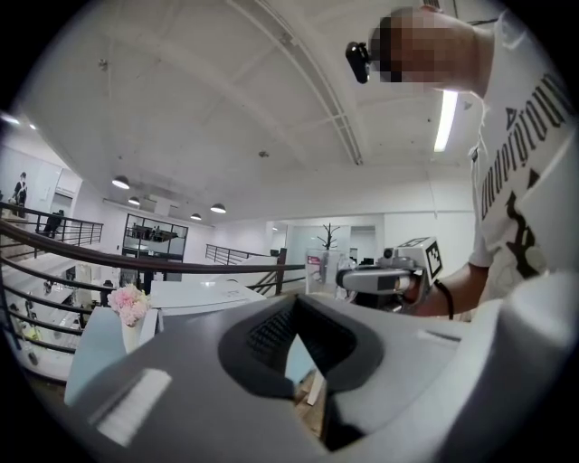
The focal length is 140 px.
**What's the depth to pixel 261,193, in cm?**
488.4

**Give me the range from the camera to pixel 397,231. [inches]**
92.3

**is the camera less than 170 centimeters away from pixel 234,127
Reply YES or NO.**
NO

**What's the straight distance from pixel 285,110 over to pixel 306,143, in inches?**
36.4

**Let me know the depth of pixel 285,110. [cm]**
203.3

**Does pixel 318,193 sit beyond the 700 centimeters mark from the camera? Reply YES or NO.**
NO

